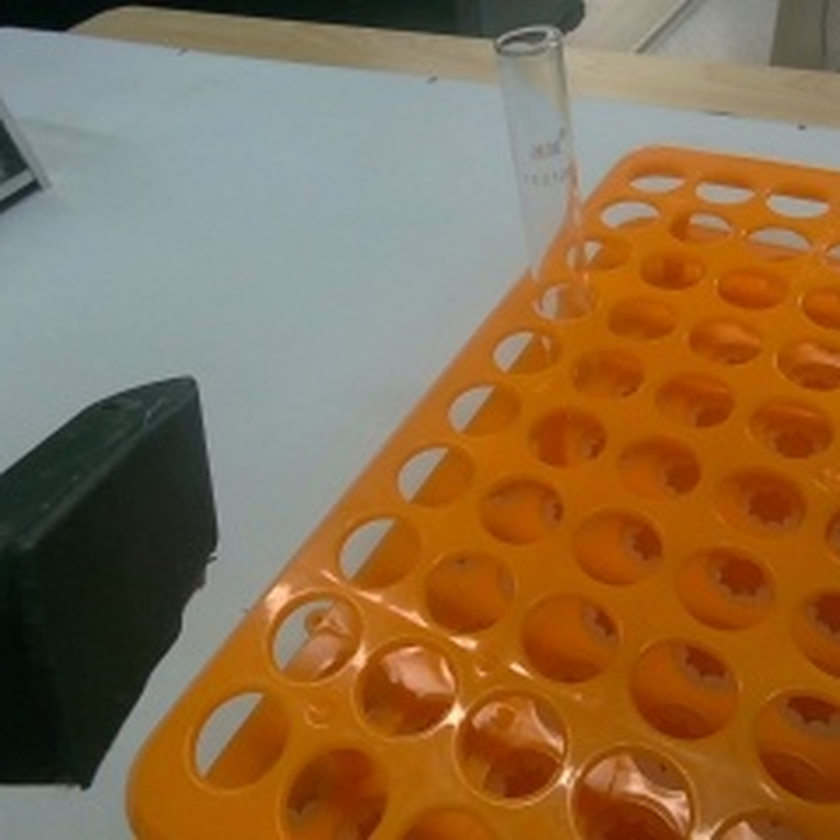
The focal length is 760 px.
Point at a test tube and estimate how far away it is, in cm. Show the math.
Location: (526, 47)
Edges: (516, 176), (575, 169)
Size in the image = √((575 − 516)² + (176 − 169)²) = 59 px
Physical size ≈ 1.4 cm
Depth = focal length × physical size ÷ size in the image = 760 × 1.4 ÷ 59 = 18.0 cm
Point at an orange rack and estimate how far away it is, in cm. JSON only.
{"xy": [579, 638], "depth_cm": 14.5}
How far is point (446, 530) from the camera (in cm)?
16.3
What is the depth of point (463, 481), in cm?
17.5
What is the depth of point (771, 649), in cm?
13.6
